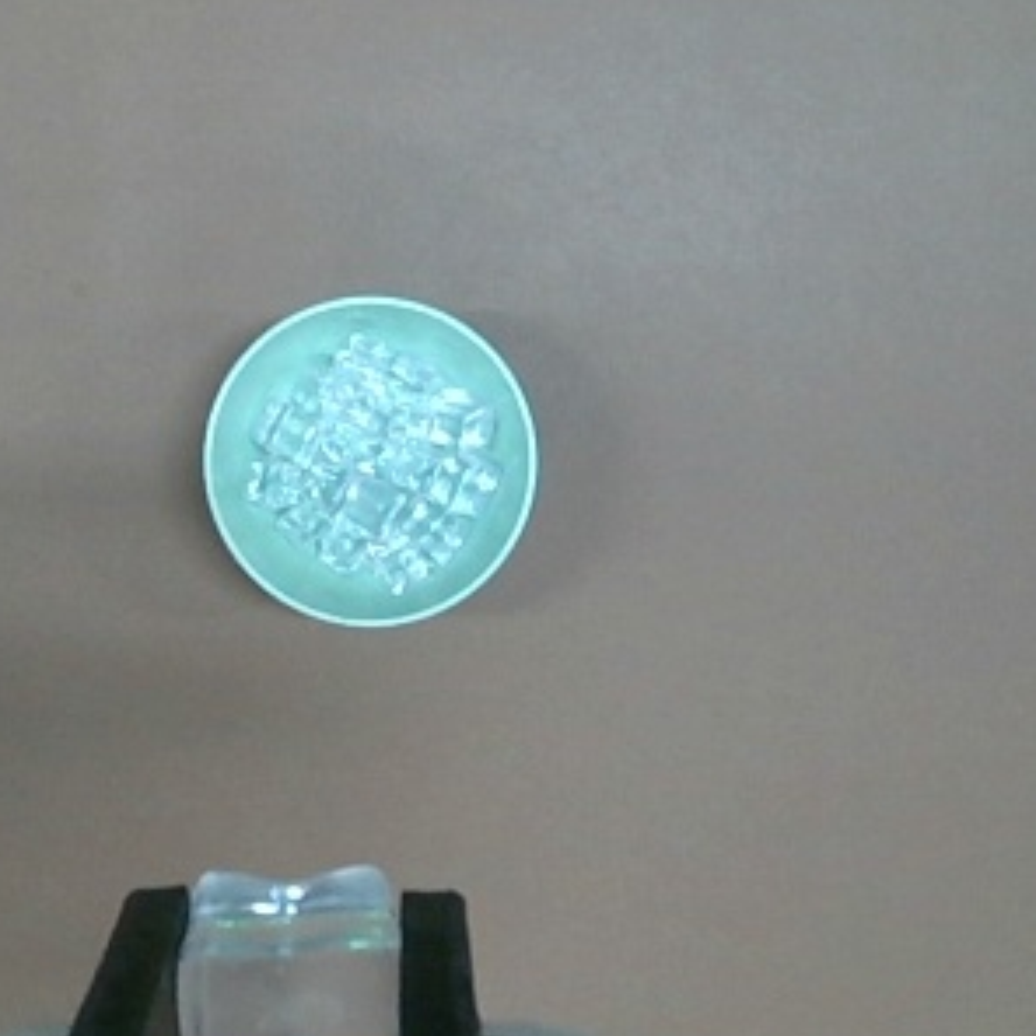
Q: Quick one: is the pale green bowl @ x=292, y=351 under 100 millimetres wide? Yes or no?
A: No.
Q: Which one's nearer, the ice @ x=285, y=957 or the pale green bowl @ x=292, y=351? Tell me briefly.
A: That's the ice.
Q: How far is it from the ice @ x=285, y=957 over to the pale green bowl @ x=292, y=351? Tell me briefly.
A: Roughly 436 millimetres in a straight line.
